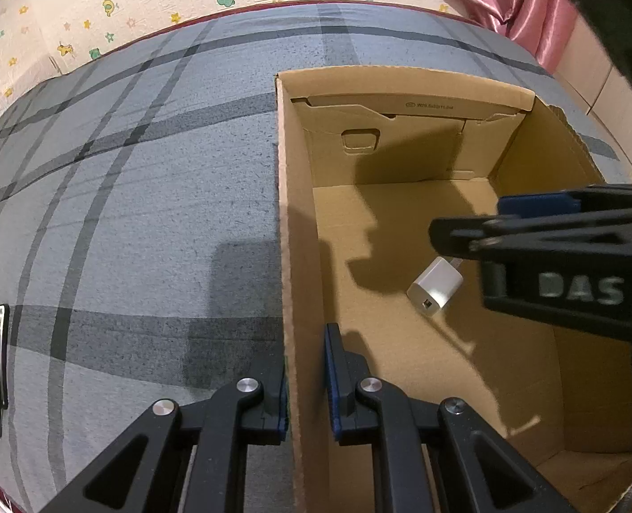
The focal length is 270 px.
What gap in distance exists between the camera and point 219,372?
17.2 centimetres

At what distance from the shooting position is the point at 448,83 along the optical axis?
15.1cm

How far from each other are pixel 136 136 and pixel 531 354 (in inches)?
20.67

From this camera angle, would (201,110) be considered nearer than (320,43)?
Yes

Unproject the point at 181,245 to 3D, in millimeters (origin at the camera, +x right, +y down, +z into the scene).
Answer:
(-117, -10, 220)

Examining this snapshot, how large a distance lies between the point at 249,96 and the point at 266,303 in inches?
11.32

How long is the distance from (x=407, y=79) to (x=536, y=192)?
153 millimetres

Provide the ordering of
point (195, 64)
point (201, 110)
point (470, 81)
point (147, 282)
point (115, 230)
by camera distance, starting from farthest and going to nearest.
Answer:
1. point (195, 64)
2. point (201, 110)
3. point (115, 230)
4. point (147, 282)
5. point (470, 81)

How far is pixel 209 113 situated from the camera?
311 millimetres

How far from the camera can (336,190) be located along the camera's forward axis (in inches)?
9.39

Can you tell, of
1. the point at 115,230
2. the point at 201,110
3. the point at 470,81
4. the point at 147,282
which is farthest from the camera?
the point at 201,110

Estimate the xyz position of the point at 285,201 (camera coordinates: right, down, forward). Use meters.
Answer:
(-0.012, -0.021, 0.102)

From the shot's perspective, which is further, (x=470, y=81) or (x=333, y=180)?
(x=333, y=180)

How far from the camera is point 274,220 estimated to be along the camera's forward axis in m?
0.230

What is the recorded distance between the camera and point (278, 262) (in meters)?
0.212

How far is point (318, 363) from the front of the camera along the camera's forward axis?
0.338 feet

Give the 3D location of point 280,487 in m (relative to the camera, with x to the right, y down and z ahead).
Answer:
(-0.022, 0.153, 0.132)

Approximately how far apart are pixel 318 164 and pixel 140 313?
0.194m

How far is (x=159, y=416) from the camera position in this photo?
0.189 feet

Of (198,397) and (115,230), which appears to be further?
(115,230)

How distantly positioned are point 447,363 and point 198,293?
195 millimetres

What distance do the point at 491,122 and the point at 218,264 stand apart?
261mm

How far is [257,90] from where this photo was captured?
12.91 inches
